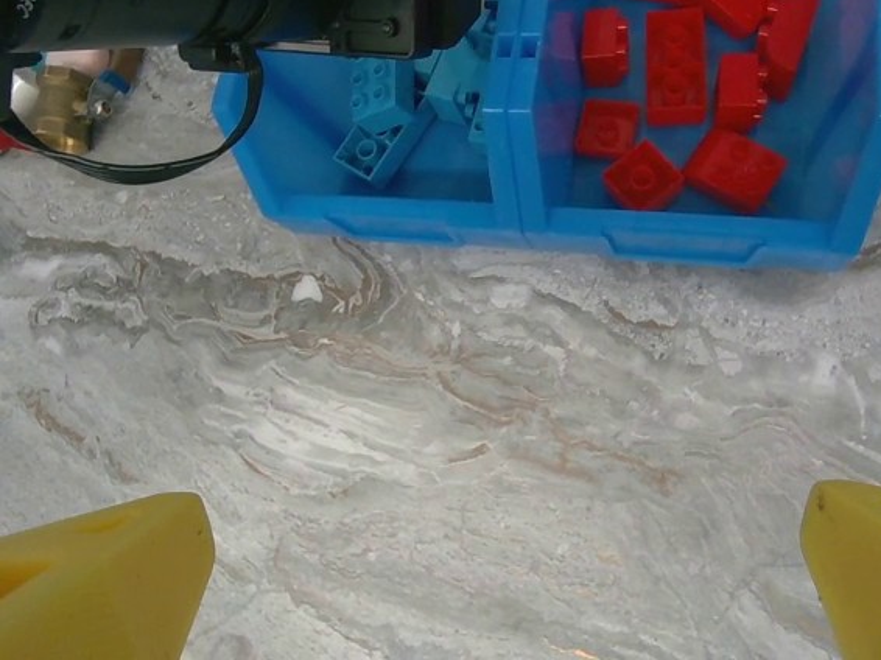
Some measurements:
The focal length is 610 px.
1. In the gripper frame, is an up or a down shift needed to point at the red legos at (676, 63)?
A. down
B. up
B
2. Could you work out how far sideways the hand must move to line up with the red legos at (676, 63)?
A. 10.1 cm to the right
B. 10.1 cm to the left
A
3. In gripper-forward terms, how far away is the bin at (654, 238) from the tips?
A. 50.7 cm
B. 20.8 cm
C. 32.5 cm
B
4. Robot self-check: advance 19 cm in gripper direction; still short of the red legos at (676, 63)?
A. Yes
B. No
A
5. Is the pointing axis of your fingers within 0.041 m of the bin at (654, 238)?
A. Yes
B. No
B
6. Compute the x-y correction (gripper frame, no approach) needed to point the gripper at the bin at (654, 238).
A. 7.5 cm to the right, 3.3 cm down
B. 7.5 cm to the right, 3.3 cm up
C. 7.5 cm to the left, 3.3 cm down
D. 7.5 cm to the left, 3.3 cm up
A
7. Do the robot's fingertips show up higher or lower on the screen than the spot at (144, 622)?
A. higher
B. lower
A
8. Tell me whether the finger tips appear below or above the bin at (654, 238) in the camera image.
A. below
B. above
A
